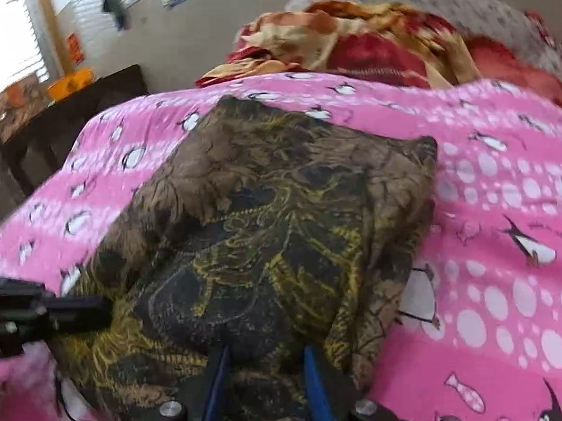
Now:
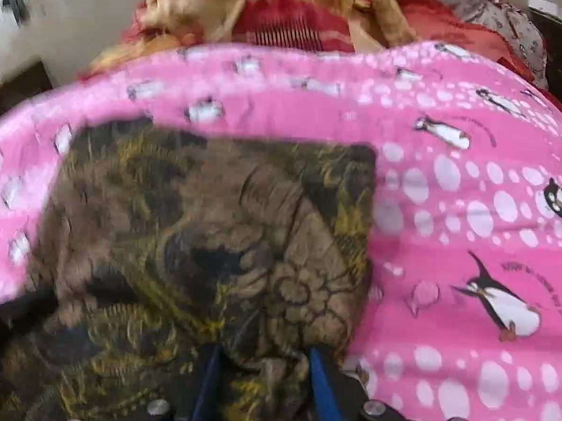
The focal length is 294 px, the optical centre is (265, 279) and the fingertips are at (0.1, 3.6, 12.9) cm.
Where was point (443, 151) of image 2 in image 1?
[485, 151]
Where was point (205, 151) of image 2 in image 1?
[330, 130]
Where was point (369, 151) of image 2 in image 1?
[433, 141]
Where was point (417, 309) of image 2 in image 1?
[465, 239]
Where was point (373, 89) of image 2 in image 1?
[441, 113]
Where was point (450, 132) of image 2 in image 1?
[493, 141]
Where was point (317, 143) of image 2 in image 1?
[396, 138]
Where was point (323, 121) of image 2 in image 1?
[402, 127]
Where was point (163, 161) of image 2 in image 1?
[299, 132]
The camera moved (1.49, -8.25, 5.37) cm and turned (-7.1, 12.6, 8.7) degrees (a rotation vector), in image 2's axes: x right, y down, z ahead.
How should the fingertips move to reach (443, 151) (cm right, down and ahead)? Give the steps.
In image 1: (485, 151)
Lens distortion: too large to triangulate
Depth by eye ≈ 16.2 cm
Right of the camera ≈ 12.3 cm
Down from the camera ≈ -8.9 cm
From the fingertips = (right, down, depth) - fingertips = (12.3, -8.9, 16.2) - (0.1, 3.6, 12.9) = (12.2, -12.5, 3.3) cm
Would the fingertips close on that exact spot? no
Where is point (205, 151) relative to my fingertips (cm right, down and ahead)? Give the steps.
In image 1: (330, 130)
Lens distortion: too large to triangulate
Depth by eye ≈ 16.4 cm
Right of the camera ≈ -3.7 cm
Down from the camera ≈ -7.8 cm
From the fingertips = (right, down, depth) - fingertips = (-3.7, -7.8, 16.4) - (0.1, 3.6, 12.9) = (-3.8, -11.4, 3.5) cm
Would the fingertips close on that exact spot? no
